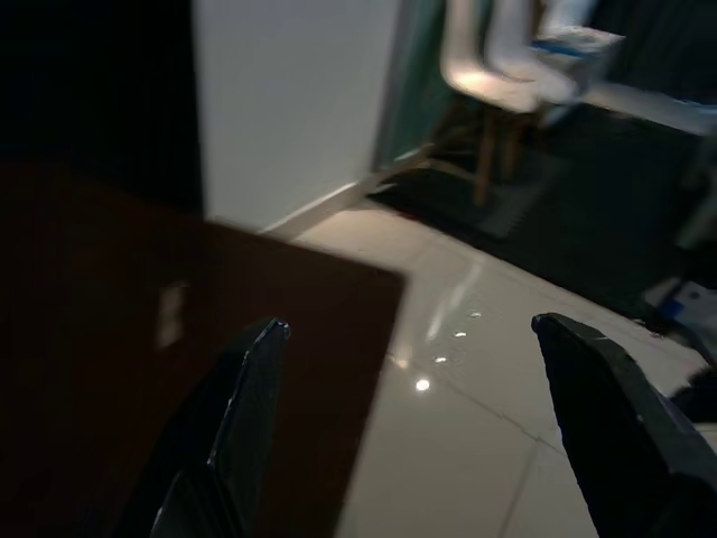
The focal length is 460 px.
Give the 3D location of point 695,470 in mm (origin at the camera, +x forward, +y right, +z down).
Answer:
(64, 46, 28)

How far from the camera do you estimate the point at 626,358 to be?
0.266 ft

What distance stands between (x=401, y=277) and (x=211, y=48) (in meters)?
0.805

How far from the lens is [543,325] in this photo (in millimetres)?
103

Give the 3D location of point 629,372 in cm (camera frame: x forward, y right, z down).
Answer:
(7.8, 4.5, 1.8)

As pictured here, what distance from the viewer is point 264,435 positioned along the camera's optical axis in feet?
0.287

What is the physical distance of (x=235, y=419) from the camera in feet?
0.244

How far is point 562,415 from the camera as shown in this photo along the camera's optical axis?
0.301 ft

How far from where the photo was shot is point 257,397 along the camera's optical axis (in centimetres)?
8.4

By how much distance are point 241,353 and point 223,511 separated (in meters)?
0.026

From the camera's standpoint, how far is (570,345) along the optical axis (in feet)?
0.301

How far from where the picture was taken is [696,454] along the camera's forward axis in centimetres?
6.6

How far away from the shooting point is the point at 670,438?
2.66 inches

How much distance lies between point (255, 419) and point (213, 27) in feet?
3.307

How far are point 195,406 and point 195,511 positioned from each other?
16 millimetres

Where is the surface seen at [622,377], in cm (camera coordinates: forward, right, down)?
(7.7, 4.4, 1.9)

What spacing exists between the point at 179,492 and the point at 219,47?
103.2cm
